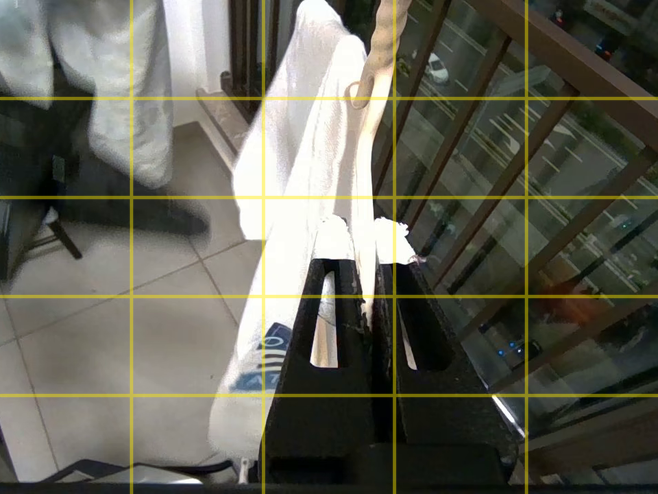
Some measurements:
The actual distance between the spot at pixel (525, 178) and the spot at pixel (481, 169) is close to 3.7 inches.
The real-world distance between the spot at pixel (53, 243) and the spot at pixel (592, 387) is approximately 61.8 inches.
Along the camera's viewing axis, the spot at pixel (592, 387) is 30.2 inches out.
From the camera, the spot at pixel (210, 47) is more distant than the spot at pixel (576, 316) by 29.1 inches.
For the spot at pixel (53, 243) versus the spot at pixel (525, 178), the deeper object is the spot at pixel (53, 243).
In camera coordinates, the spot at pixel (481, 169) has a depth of 31.3 inches.
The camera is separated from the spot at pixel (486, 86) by 27.6 inches.
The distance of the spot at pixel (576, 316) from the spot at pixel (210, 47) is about 52.8 inches.
